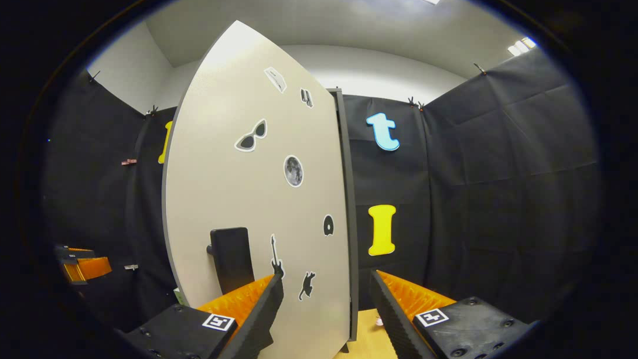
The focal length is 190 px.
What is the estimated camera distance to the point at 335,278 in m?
0.337

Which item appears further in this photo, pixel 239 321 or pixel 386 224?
pixel 386 224

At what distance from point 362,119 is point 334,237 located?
0.885 metres

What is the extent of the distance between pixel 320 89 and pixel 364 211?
0.748 meters

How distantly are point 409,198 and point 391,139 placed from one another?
1.330 feet

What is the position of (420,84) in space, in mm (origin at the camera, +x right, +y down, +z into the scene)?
(853, -940, 1240)

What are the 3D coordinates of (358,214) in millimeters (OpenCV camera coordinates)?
(210, 205, 957)

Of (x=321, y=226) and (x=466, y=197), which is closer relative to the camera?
(x=321, y=226)

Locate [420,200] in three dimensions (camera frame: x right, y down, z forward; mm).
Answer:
(618, 138, 1013)

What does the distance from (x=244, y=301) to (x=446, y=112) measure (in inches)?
49.21

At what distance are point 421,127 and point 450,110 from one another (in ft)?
0.880

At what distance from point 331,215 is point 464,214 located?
2.819 ft

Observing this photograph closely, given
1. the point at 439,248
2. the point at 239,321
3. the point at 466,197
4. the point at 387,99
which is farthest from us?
the point at 387,99

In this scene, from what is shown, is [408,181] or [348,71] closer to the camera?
[408,181]

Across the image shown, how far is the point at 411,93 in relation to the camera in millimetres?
1189

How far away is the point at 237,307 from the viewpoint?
3.17 inches

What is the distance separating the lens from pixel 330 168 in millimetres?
380

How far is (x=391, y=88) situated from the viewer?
3.851 feet

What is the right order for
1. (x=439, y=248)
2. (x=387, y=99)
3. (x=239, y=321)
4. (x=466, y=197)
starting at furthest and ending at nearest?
(x=387, y=99) > (x=439, y=248) > (x=466, y=197) > (x=239, y=321)

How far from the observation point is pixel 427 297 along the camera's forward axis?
3.07 inches

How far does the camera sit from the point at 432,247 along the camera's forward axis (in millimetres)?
956

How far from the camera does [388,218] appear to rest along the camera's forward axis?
0.977 metres

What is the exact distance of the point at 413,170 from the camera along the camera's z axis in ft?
3.382
